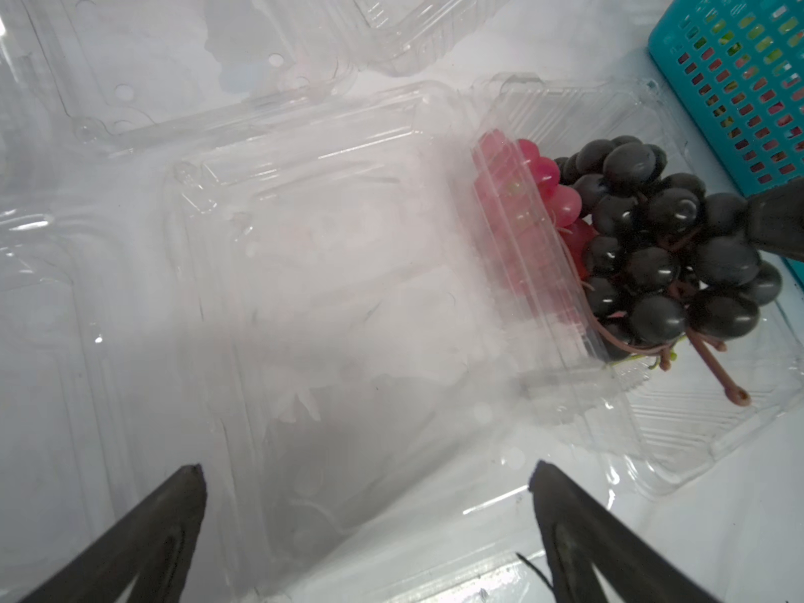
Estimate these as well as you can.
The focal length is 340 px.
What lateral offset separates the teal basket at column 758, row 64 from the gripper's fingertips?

right by 287 mm

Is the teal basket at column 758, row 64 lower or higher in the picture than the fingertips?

higher

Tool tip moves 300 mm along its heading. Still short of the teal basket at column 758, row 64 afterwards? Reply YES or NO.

NO

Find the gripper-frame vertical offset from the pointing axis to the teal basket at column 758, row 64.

up by 117 mm

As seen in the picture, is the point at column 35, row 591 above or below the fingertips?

below

